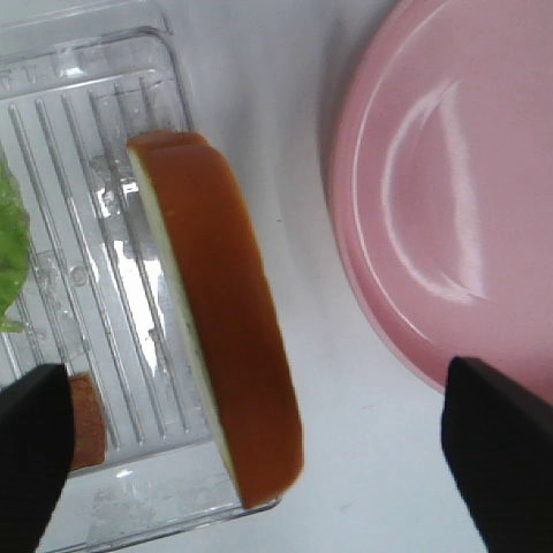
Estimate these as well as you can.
Only counting the approach direction, the plate at (479, 161) is forward of the fingertip plane by 6.1 in.
In the photo, the plate at (479, 161) is found to the right of the gripper.
From the fingertips, the distance to the tray at (57, 86) comes to 6.9 in.
To be aimed dead at the plate at (479, 161), I should move in my camera view up.
